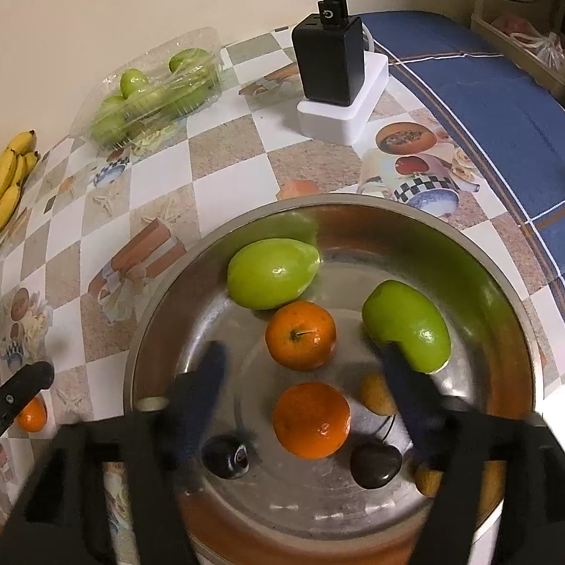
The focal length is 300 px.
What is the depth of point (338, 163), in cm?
21.2
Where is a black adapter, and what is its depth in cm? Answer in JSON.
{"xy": [328, 44], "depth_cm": 14.6}
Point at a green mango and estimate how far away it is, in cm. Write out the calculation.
Position in the image: (269, 272)
Endpoints: (227, 273), (316, 273)
Span in pixels = 316 - 227 = 89 px
Real span ≈ 4.9 cm
Distance = focal length × real span / span in pixels = 300 × 4.9 / 89 = 16.5 cm
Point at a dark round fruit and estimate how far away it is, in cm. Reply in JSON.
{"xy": [376, 461], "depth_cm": 12.1}
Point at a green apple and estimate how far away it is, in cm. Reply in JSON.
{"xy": [397, 314], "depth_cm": 13.5}
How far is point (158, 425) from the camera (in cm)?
6.2
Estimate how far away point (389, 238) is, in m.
0.166
